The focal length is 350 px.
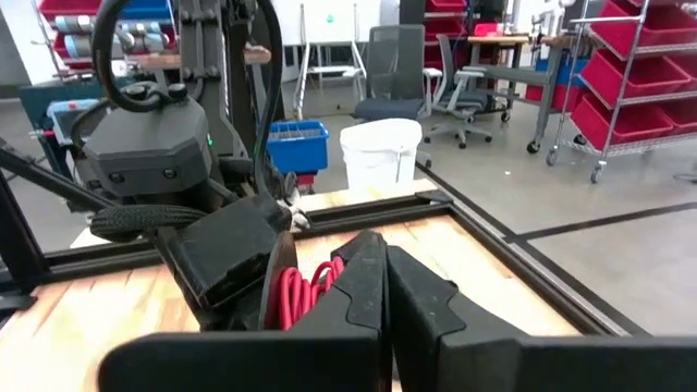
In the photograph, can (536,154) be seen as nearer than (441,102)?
Yes

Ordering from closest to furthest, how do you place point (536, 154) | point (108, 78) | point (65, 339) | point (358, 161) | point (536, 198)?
1. point (108, 78)
2. point (65, 339)
3. point (358, 161)
4. point (536, 198)
5. point (536, 154)

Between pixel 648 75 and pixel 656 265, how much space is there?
1.573m

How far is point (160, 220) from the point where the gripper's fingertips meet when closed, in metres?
0.159

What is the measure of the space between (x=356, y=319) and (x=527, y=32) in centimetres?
420.3

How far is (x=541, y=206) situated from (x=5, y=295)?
256.8 cm

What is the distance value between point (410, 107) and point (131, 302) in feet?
8.217

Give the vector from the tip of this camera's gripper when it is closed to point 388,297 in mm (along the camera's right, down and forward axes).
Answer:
(-1, 6, -21)

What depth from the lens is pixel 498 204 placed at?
241.0cm

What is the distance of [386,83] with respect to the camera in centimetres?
300.0

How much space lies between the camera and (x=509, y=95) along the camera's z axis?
352.1 centimetres

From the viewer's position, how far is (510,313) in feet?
1.527

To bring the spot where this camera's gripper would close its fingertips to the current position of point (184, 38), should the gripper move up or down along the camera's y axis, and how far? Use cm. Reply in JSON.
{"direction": "up", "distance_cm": 16.8}

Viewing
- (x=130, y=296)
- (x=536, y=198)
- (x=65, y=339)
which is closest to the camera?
(x=65, y=339)

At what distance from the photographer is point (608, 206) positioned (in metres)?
2.322

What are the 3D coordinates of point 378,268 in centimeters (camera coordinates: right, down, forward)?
(0.7, 1.7, 8.6)

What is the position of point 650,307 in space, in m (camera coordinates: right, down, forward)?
(1.298, 0.470, 1.510)

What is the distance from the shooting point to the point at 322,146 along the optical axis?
201.7 centimetres

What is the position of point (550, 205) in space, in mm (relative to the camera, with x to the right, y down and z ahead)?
(1351, 44, 2365)

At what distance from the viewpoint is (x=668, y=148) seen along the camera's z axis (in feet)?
10.574

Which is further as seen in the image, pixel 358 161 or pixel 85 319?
pixel 358 161

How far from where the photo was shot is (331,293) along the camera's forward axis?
0.072 metres

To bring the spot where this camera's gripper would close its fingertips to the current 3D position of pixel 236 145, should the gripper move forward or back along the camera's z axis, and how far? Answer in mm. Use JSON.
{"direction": "forward", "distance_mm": 191}

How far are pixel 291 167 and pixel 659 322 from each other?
1.839m

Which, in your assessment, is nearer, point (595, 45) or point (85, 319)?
point (85, 319)

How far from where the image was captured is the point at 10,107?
13.693ft

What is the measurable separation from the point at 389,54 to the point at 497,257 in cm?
269.1
